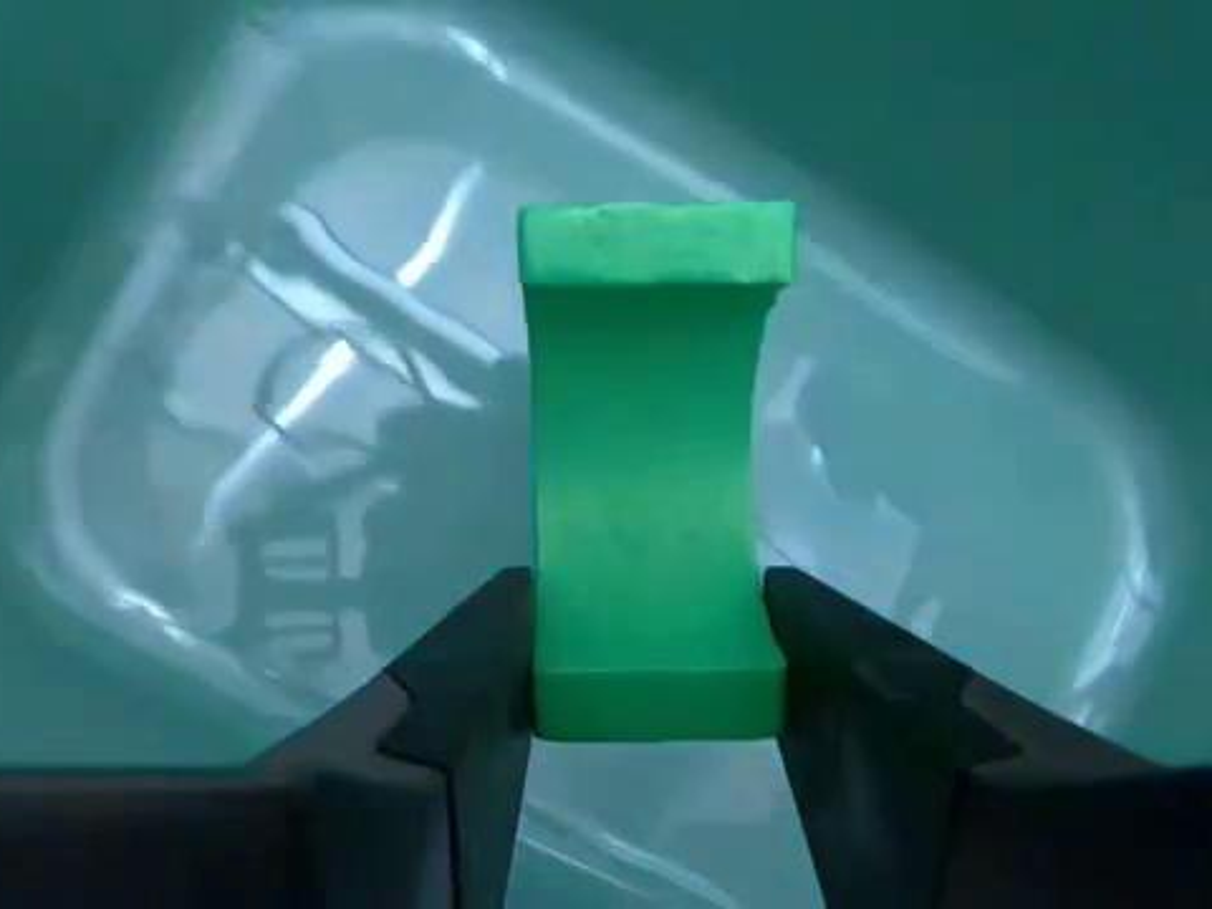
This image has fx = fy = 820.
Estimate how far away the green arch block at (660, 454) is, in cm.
8.8
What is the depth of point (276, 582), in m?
0.170
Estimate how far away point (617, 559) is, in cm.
9.6
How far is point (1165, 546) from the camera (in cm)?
19.5
